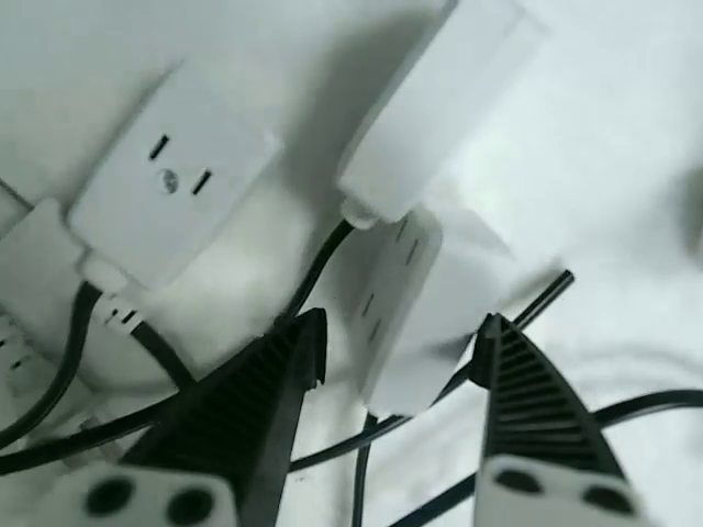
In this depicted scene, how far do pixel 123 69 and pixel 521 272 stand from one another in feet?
0.392

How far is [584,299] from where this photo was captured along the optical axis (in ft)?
0.471

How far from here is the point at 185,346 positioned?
0.489ft

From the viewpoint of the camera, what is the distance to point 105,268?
12.4cm

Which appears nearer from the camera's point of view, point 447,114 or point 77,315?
point 447,114

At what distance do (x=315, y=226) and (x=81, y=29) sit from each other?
0.077 m

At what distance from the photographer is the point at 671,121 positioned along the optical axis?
129mm

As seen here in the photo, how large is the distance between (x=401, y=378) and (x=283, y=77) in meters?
0.081

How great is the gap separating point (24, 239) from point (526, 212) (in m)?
0.133

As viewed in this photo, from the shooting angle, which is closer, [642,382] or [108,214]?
[108,214]

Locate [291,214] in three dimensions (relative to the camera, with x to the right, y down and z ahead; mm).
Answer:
(-15, -12, 138)

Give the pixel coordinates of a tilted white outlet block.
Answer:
[403,276]

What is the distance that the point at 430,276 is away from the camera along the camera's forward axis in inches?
4.34

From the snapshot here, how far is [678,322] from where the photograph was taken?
5.70 inches

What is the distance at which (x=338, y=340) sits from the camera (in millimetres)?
148

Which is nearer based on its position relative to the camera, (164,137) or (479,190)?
(164,137)

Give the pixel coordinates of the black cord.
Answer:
(322, 260)

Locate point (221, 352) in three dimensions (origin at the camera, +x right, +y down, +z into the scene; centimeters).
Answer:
(-3.7, 2.9, 15.0)

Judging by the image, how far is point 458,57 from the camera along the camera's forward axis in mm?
97
